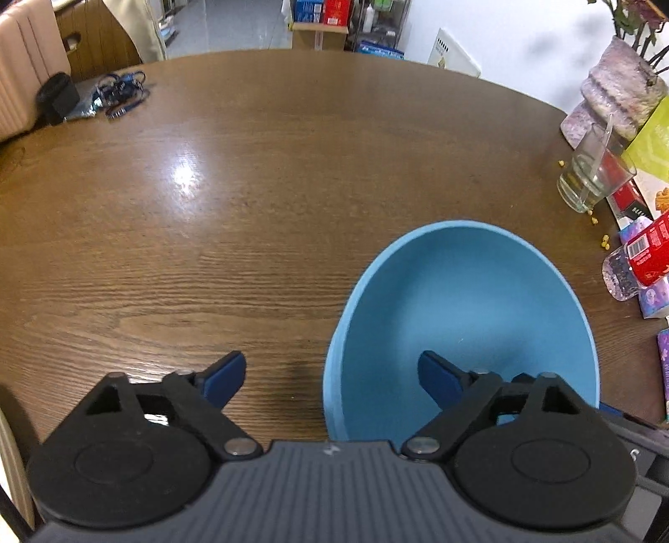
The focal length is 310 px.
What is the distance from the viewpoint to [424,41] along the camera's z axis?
1142 mm

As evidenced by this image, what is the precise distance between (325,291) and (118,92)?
1.309ft

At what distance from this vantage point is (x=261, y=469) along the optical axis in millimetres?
51

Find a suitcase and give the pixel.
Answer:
(21, 63)

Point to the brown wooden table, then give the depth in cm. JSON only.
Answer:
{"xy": [251, 188], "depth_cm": 26.3}

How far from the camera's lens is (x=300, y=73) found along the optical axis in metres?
0.357

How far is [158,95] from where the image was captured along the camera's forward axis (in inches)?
12.47

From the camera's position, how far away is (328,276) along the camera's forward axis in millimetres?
236

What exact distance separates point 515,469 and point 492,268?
0.126 meters

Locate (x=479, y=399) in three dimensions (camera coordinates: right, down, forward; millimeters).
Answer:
(41, 34, 77)

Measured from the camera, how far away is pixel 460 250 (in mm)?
153

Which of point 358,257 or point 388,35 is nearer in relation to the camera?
point 358,257

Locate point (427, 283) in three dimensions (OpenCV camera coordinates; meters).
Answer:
(0.049, 0.002, 0.163)

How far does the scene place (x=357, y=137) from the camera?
12.13 inches

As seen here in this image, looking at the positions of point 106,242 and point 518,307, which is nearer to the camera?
point 518,307

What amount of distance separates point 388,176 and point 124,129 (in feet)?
1.041

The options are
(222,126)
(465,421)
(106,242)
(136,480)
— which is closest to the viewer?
(136,480)

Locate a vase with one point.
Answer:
(619,92)

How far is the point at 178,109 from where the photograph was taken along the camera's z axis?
0.304m

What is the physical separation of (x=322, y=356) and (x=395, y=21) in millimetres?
1981
